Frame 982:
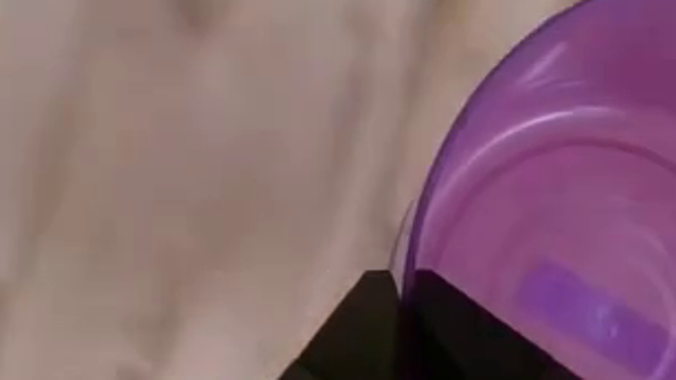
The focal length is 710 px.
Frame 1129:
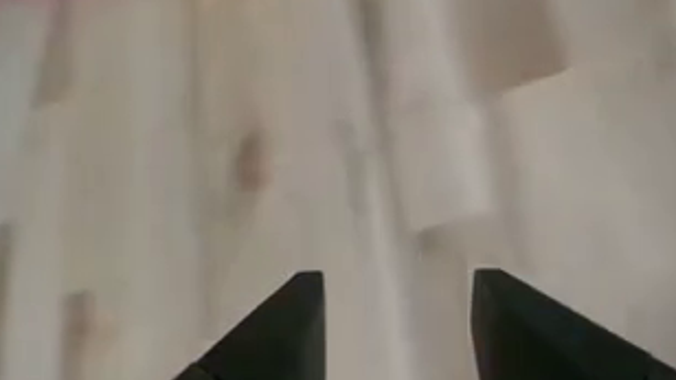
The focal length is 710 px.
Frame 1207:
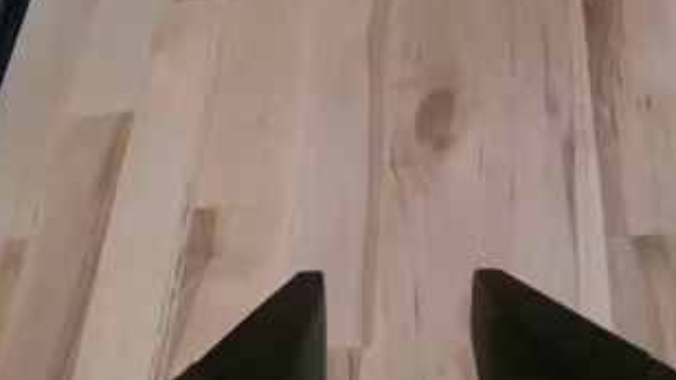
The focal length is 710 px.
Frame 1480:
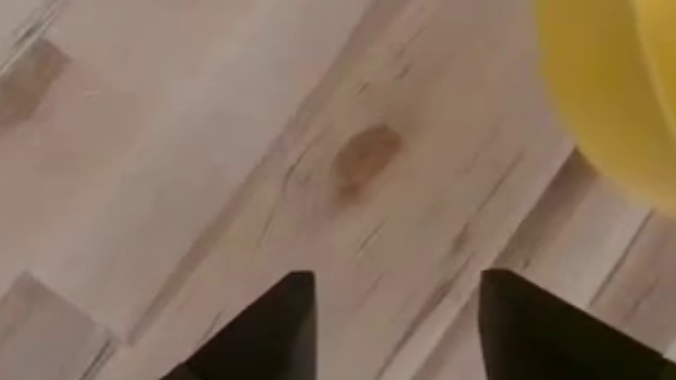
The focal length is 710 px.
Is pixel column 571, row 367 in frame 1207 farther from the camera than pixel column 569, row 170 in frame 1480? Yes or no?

no

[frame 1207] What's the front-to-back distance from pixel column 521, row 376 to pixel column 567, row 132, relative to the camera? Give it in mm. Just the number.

211

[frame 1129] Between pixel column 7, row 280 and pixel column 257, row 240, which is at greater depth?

pixel column 7, row 280

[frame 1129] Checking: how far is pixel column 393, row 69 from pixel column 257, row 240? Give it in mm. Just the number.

101

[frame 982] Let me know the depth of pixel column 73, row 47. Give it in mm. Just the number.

210

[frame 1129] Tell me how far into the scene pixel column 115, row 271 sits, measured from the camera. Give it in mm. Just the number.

360

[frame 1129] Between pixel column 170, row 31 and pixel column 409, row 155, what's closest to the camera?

pixel column 409, row 155

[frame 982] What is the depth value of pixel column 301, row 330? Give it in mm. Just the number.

216

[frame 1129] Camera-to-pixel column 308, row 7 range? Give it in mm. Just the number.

370

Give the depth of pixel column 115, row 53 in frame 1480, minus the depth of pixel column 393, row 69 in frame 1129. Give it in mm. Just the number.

-90

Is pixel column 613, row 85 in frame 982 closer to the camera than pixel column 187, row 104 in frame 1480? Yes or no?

yes

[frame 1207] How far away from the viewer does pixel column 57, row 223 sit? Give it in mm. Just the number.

351

